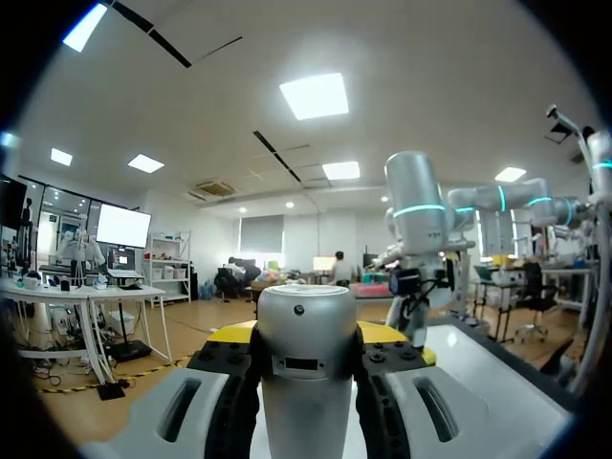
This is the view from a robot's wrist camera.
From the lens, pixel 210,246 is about 5.2 meters away.
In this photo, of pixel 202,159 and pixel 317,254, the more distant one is pixel 317,254.
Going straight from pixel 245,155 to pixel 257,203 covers 2.0 meters.
